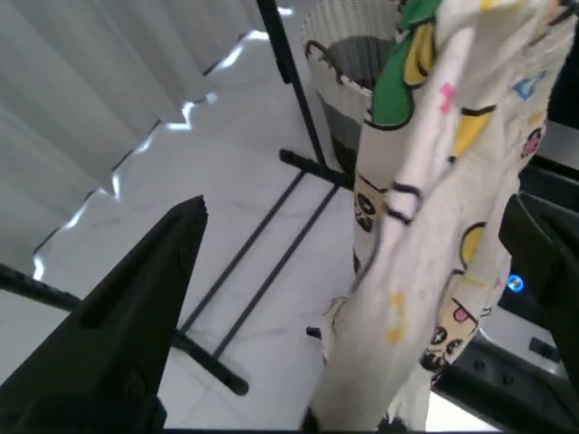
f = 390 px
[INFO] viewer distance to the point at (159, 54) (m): 1.54
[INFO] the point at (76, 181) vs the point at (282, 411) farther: point at (76, 181)
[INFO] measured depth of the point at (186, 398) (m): 1.15
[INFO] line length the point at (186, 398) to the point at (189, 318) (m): 0.23
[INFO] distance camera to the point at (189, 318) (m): 1.24
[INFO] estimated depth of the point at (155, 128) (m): 1.72
